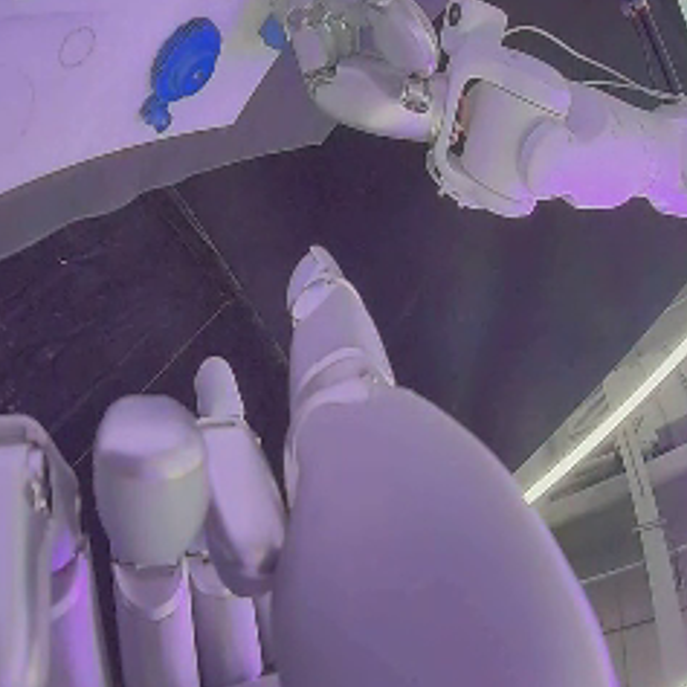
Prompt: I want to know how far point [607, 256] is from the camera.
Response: ~1.11 meters.

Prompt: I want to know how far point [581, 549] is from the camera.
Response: ~2.40 meters.

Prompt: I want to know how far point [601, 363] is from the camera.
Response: ~1.20 meters.

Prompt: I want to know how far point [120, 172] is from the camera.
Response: ~0.32 meters.

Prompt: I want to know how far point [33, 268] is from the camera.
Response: ~0.63 meters.

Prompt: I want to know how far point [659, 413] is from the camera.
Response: ~2.62 meters.

